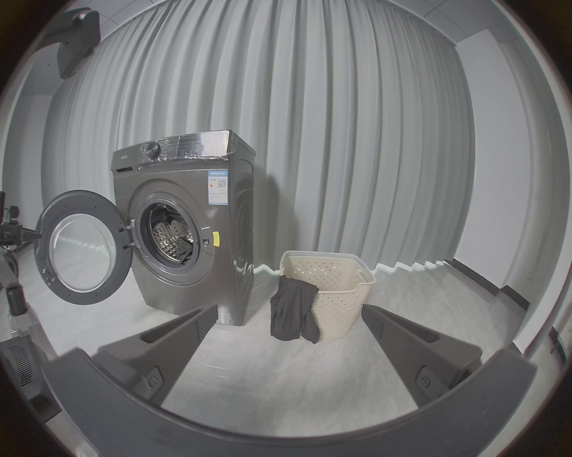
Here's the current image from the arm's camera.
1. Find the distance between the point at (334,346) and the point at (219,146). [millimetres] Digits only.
931
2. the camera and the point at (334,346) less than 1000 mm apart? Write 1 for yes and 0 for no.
1
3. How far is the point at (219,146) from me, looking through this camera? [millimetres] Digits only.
418
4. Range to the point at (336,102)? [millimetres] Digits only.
825
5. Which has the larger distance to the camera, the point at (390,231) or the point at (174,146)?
point at (390,231)
